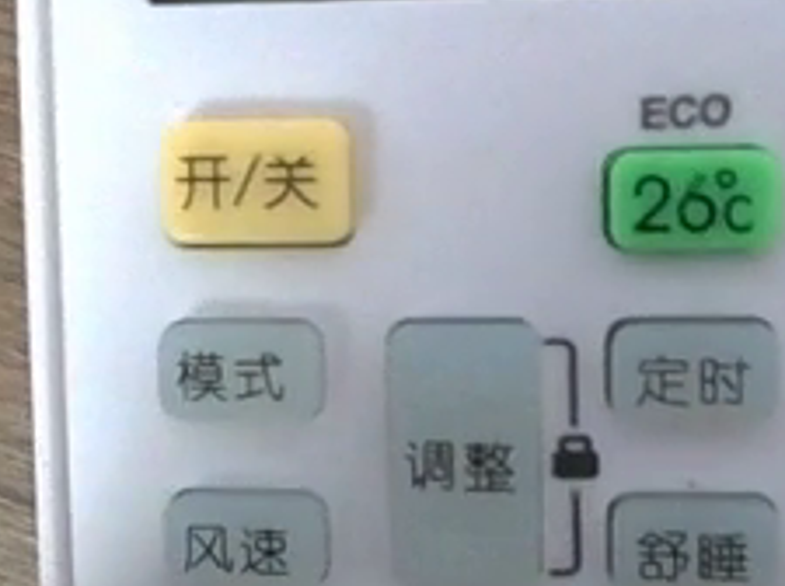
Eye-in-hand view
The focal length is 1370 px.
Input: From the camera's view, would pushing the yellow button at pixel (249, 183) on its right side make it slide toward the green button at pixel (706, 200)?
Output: no
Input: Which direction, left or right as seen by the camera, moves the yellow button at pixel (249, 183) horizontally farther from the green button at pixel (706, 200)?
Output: left
